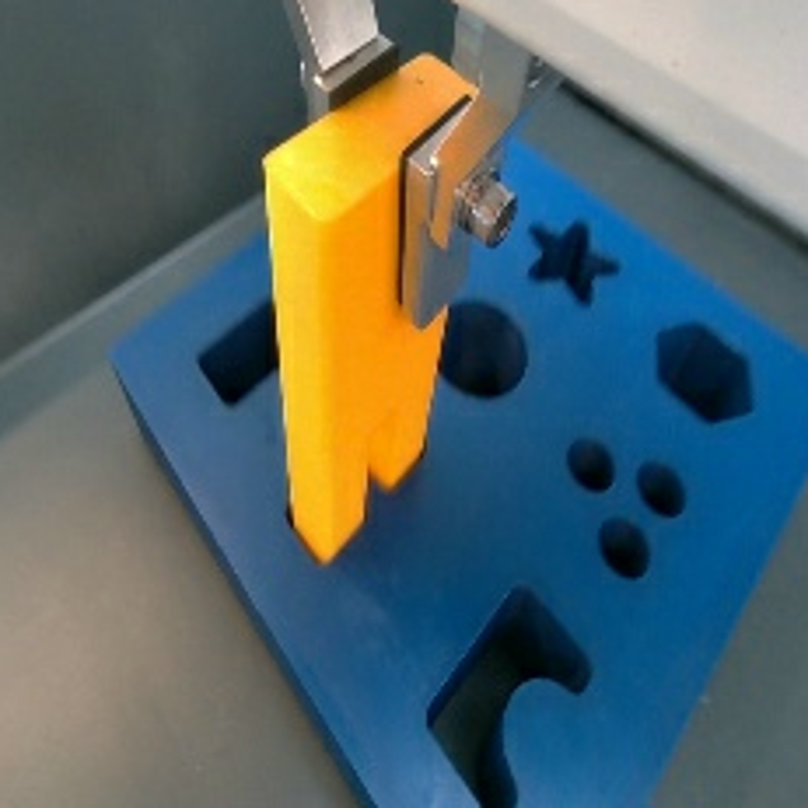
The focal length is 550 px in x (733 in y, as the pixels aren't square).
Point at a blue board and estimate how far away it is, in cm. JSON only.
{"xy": [617, 452], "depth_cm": 21.5}
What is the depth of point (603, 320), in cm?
24.8
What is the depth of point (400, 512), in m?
0.203
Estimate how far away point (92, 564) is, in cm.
24.3
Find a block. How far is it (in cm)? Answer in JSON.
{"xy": [358, 376], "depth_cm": 15.0}
